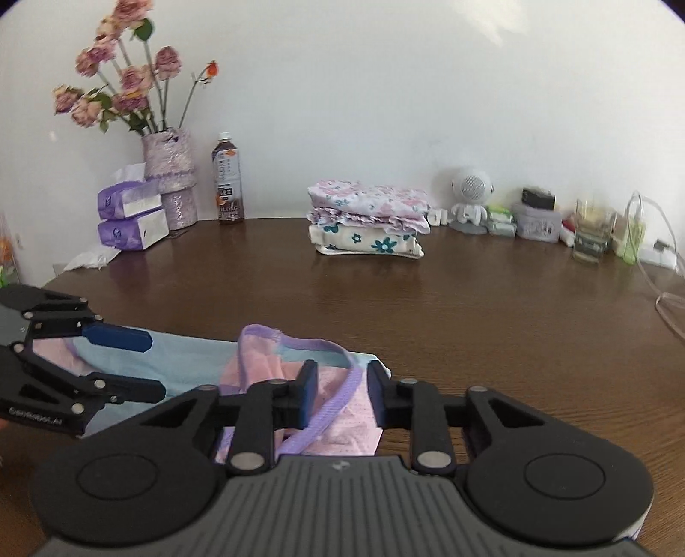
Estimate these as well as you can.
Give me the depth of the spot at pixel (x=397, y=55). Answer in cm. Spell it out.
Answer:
fifty-three centimetres
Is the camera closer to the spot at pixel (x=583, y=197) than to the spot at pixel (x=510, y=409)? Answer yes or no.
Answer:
no
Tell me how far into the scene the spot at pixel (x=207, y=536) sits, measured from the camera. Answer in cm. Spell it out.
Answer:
three centimetres
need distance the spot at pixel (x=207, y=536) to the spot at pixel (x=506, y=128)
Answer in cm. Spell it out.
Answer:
seventy-five centimetres
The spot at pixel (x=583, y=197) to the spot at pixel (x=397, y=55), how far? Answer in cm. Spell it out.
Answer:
fifty-three centimetres
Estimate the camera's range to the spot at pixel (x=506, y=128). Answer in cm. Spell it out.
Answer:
fifty-six centimetres
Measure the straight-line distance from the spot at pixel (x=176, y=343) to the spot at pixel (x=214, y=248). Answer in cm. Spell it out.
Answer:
thirty-one centimetres
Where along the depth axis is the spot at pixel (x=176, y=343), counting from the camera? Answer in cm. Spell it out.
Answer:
twenty-nine centimetres
